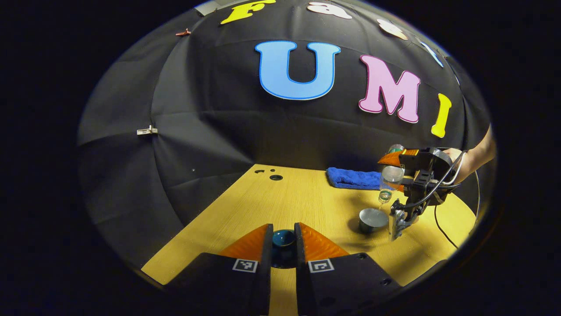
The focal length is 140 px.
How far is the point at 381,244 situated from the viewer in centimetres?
20.7

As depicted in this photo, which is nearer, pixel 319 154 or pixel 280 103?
pixel 280 103

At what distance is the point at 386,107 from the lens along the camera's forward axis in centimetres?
44.7

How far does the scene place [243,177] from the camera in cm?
58.0

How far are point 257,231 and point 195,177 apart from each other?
0.602m

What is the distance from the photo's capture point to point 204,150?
59.1 centimetres

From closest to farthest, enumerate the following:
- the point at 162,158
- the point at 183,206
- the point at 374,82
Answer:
the point at 374,82
the point at 162,158
the point at 183,206

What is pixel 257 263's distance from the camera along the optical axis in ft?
0.207

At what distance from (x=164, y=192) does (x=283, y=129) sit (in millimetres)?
633

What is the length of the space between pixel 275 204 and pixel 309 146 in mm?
348

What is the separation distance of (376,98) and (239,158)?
2.358ft

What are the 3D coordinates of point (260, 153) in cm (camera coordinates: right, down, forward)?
(-11.1, -4.2, 69.2)

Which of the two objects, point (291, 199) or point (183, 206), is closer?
point (291, 199)

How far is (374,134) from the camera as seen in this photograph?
530 millimetres

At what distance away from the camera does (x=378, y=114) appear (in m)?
0.478

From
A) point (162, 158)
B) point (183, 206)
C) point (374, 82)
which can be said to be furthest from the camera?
point (183, 206)

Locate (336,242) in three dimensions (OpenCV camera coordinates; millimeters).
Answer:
(115, 198, 243)

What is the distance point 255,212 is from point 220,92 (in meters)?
0.556

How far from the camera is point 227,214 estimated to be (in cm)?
31.7

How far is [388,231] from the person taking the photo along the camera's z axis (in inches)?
9.62

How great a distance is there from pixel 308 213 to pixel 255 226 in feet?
0.493

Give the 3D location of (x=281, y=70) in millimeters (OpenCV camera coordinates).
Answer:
(-8, -394, 443)
